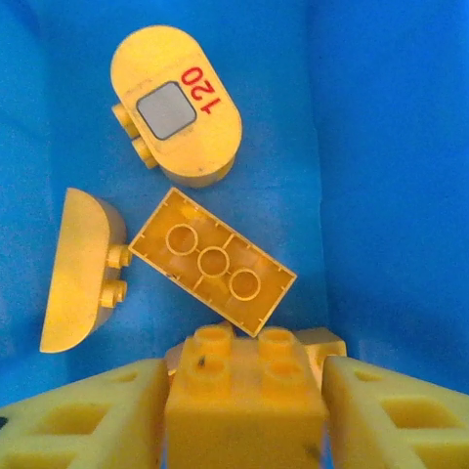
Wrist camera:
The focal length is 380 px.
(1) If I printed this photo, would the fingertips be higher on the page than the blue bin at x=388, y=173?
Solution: no
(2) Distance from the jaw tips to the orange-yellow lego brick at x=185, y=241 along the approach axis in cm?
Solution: 7.7 centimeters
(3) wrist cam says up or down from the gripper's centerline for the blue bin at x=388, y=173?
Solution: up
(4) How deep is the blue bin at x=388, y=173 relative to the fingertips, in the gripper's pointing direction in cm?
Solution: 4.4 centimeters
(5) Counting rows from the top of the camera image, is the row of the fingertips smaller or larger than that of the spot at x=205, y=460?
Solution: smaller
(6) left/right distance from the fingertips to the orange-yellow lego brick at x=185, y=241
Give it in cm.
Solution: left: 2.5 centimeters
